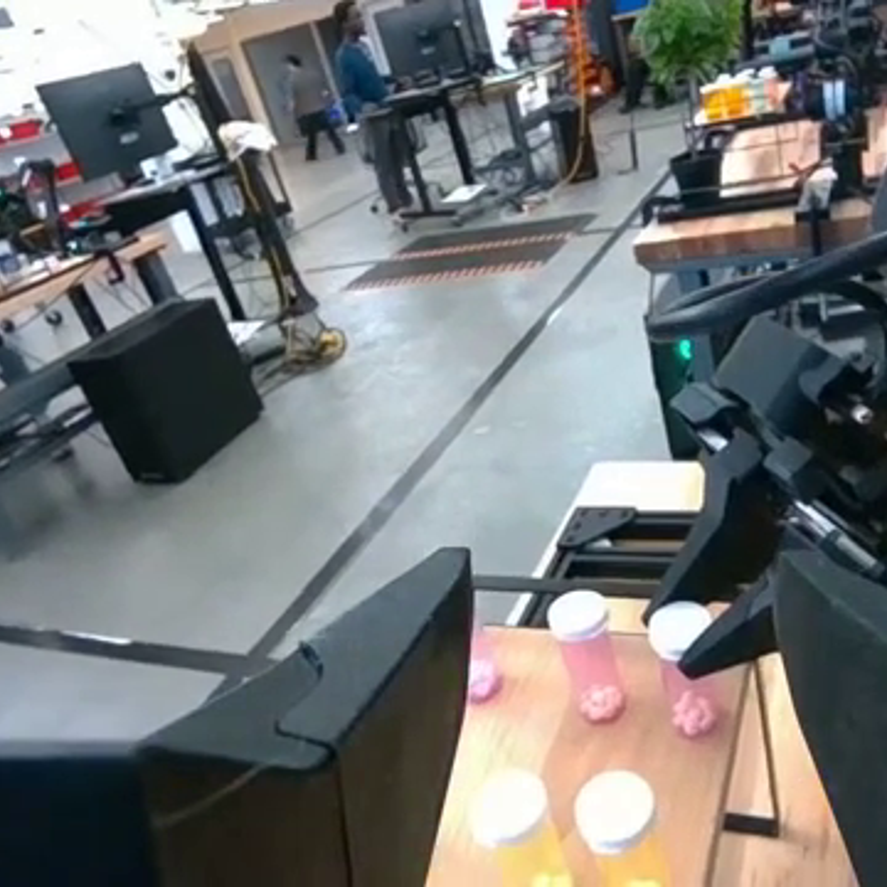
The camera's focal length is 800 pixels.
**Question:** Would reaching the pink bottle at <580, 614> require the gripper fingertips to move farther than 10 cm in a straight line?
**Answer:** yes

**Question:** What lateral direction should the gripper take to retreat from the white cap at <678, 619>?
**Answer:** left

